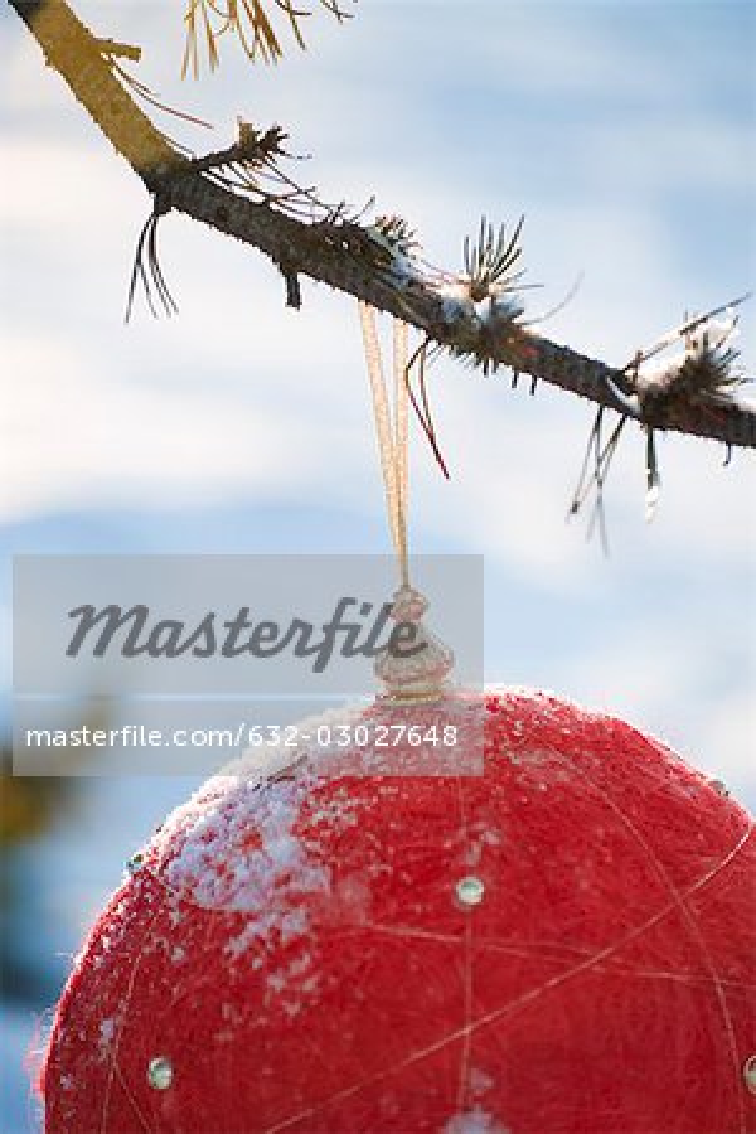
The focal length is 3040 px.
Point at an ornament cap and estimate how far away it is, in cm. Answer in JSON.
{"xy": [414, 653], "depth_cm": 48.6}
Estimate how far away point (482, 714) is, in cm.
47.7
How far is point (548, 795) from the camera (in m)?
0.462
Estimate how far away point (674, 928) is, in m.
0.454
